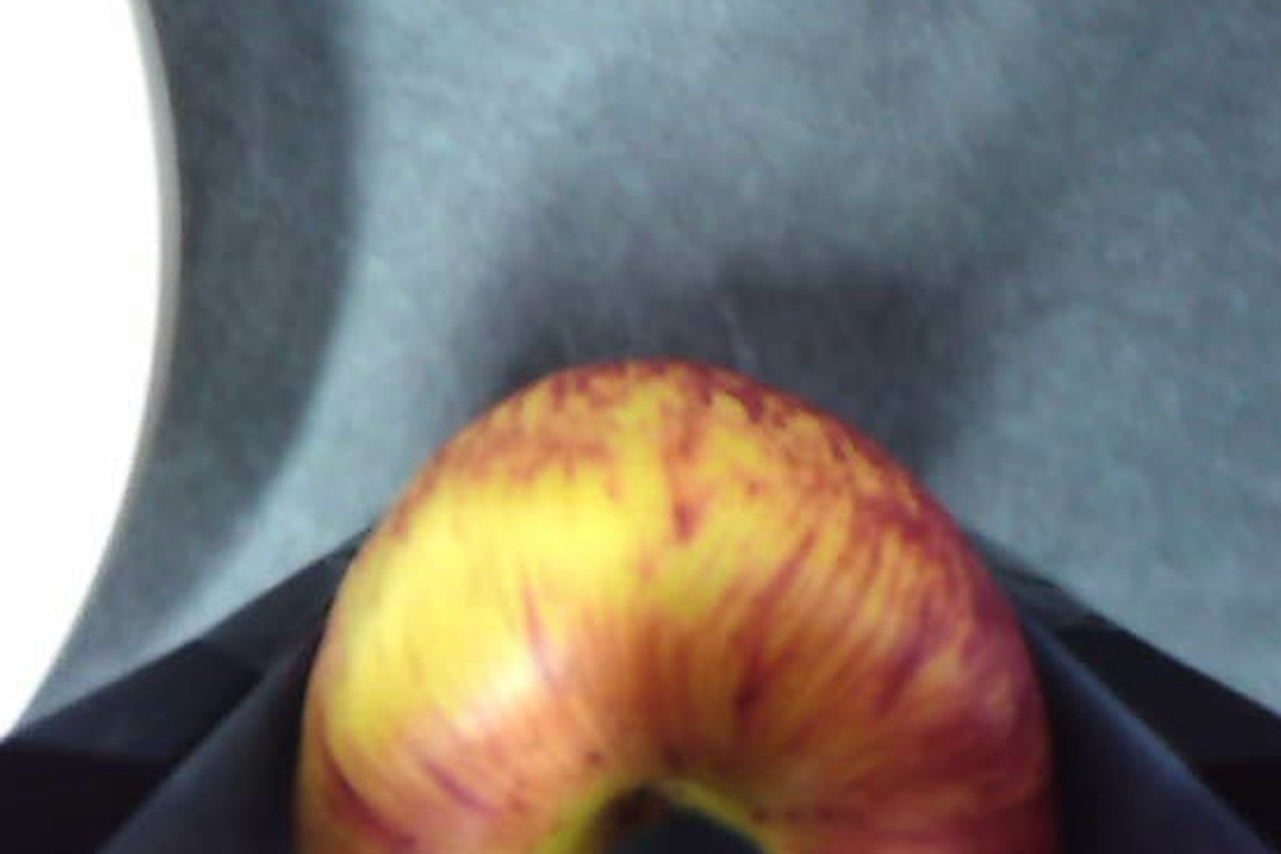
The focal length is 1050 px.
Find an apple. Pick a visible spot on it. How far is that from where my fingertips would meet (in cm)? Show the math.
Where the fingertips would meet: at (668, 545), depth: about 13.4 cm
Apple: at (659, 589), depth: about 7.7 cm
Ahead = object depth - fingertip depth = 7.7 - 13.4 = -5.7 cm
Right of the fingertips: about -0.1 cm
Down from the fingertips: about -0.8 cm
Straight-line distance = sqrt(ahead^2 + right^2 + down^2) = sqrt((-5.7)^2 + (-0.1)^2 + (-0.8)^2) = 5.8 cm
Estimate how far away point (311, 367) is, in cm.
14.5
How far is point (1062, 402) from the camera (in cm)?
14.2
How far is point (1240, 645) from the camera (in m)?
0.14
